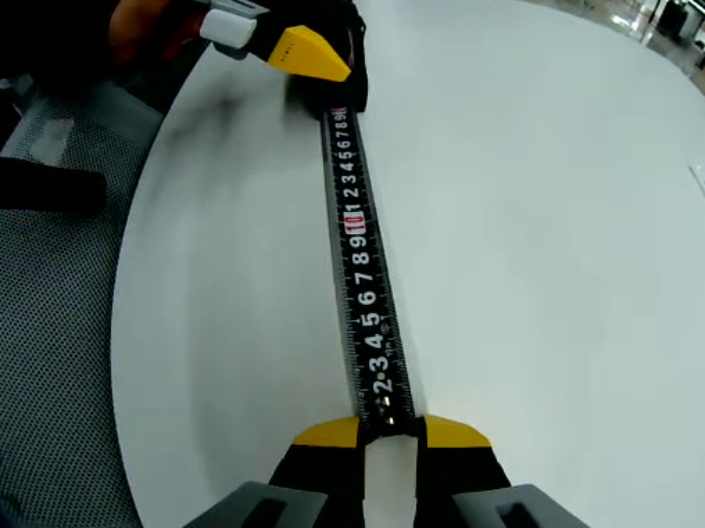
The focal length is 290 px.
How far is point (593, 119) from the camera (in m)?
0.195
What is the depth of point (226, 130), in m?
0.196
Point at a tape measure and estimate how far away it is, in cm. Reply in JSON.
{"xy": [375, 351], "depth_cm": 11.6}
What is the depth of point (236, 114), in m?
0.203
